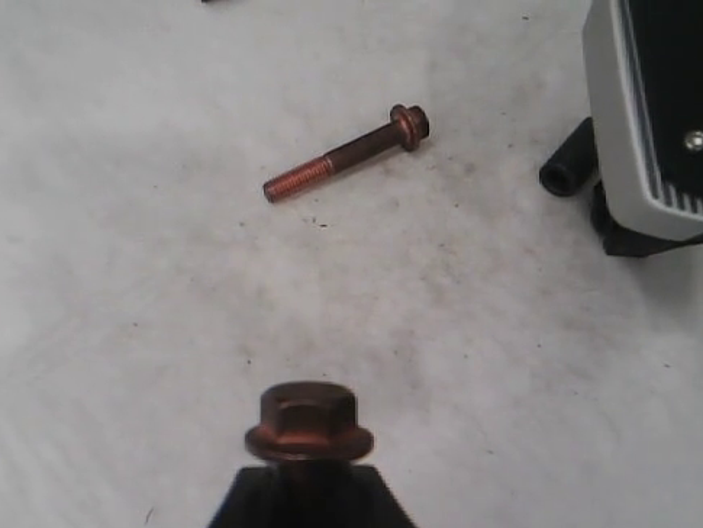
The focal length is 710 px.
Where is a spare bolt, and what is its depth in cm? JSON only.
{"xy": [347, 153], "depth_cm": 28.6}
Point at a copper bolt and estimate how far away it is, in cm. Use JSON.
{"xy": [310, 424], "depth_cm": 10.6}
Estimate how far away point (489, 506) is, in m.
0.262
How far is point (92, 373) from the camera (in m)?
0.259
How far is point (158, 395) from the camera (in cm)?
26.0
